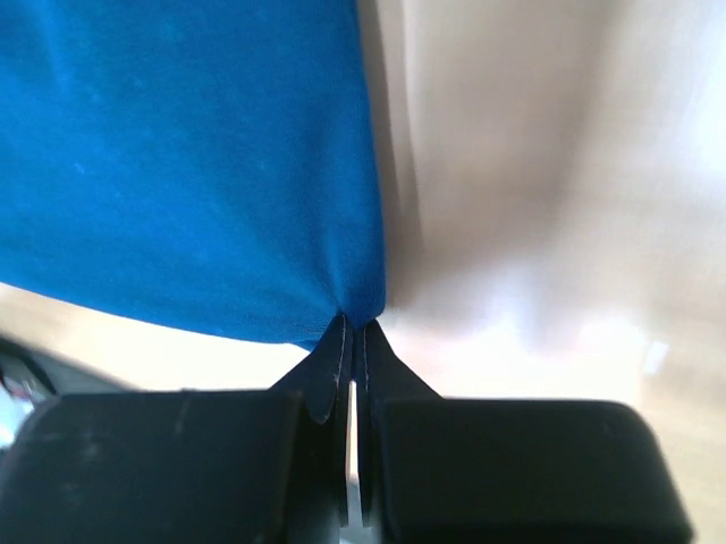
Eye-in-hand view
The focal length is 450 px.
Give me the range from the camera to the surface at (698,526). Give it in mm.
about 162 mm

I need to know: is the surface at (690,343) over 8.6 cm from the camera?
yep

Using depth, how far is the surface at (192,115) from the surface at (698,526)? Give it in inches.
about 8.8 in

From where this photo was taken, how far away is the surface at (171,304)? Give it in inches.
about 7.0 in

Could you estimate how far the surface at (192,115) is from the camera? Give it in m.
about 0.124 m

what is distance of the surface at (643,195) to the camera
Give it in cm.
about 9.7 cm

